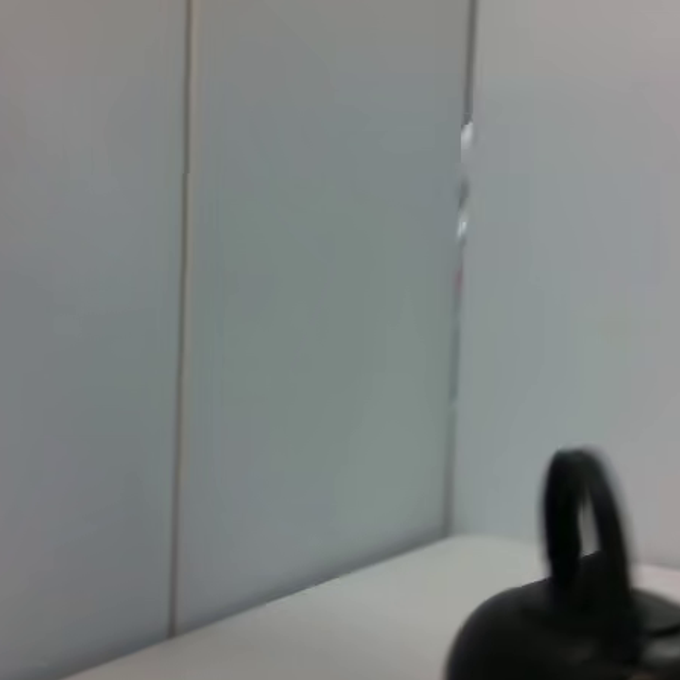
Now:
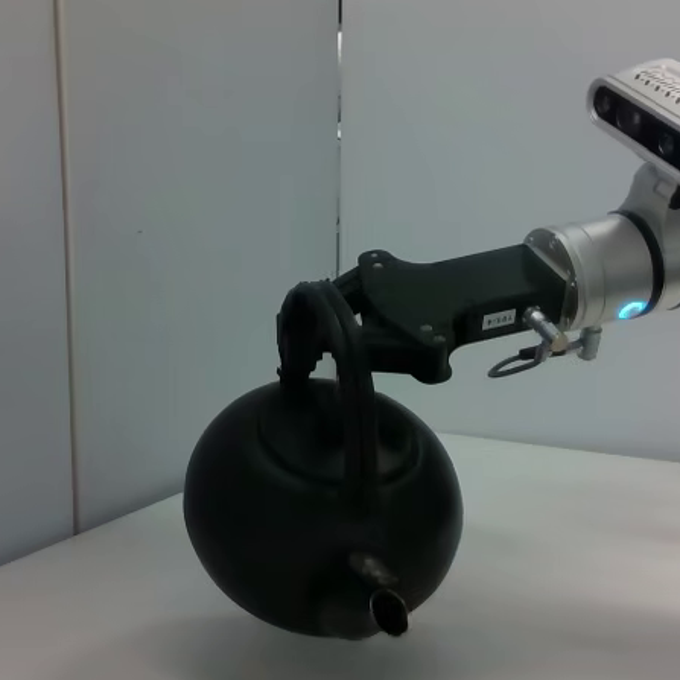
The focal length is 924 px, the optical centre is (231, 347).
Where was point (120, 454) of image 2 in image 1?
[222, 553]
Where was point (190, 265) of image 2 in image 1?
[304, 355]
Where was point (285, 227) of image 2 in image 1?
[404, 320]
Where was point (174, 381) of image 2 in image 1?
[281, 477]
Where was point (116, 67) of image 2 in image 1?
[240, 151]
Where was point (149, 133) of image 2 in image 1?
[270, 218]
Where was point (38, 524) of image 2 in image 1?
[132, 625]
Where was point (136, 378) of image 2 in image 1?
[242, 472]
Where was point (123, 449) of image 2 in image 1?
[225, 548]
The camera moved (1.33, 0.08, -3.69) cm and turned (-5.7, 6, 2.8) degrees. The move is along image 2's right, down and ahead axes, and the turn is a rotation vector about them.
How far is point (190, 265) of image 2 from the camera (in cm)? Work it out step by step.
Match in image 1: (304, 355)
Lens distortion: small
Without the rotation = (304, 355) rotated by (5.7, -6, -2.8) degrees = (205, 262)
Disparity in x = 205 - 190 = 15 px
Pixels from centre = 205 - 231 = -26 px
Depth = (focal length * move right - pixels from centre * move ahead) / disparity = (924 * 1.33 - (-26) * (-3.69)) / 15 = (1228.92 - 95.94) / 15 = 1132.98 / 15 = 75.5 cm
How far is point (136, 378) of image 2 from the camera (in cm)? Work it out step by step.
Match in image 1: (242, 472)
Lens distortion: small
Without the rotation = (242, 472) rotated by (5.7, -6, -2.8) degrees = (149, 381)
Disparity in x = 149 - 136 = 13 px
Pixels from centre = 149 - 231 = -82 px
Depth = (focal length * move right - pixels from centre * move ahead) / disparity = (924 * 1.33 - (-82) * (-3.69)) / 13 = (1228.92 - 302.58) / 13 = 926.34 / 13 = 71.3 cm
